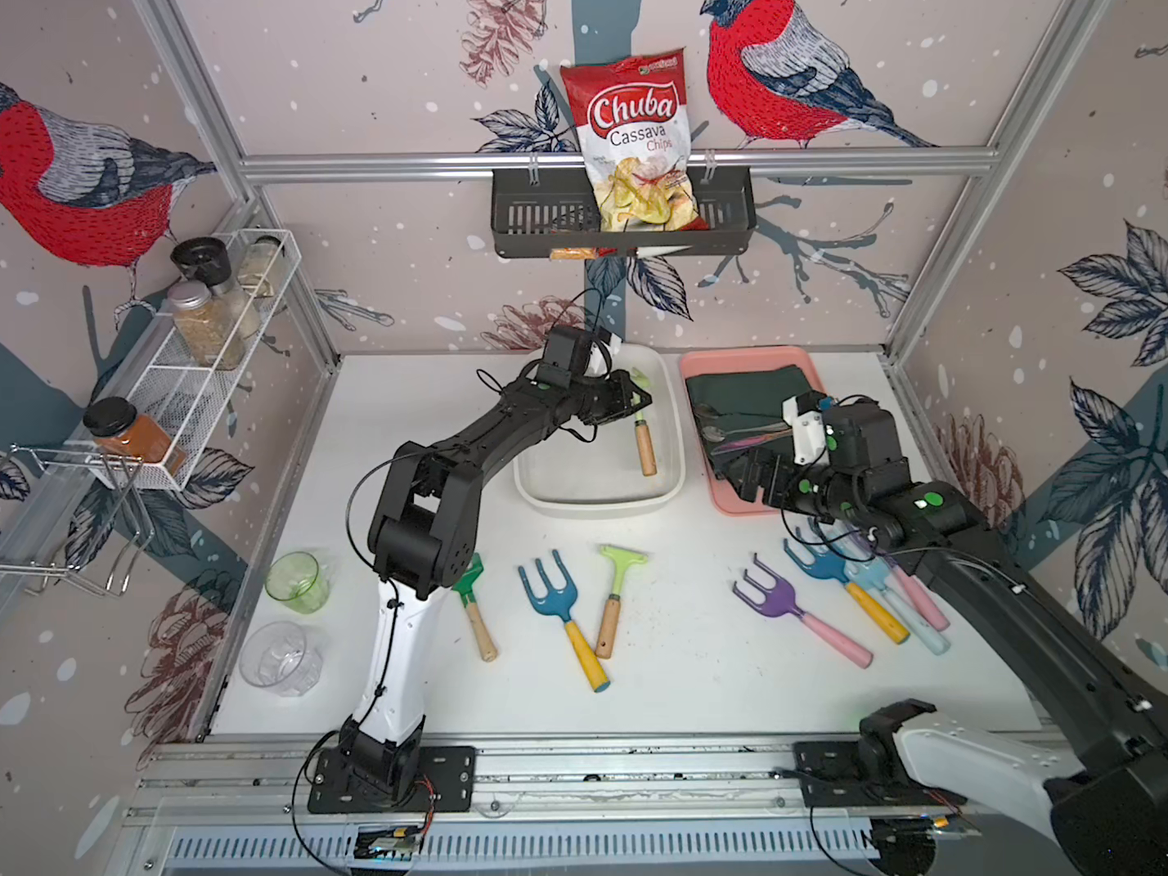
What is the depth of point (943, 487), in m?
0.559
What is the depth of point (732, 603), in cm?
89.2
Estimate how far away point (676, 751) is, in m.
0.780
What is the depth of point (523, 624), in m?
0.878
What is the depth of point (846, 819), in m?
0.718
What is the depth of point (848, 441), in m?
0.601
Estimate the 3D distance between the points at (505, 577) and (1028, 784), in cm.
65.1
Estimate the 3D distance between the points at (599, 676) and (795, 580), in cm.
33.7
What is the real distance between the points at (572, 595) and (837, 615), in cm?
39.9
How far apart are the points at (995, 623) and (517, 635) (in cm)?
59.5
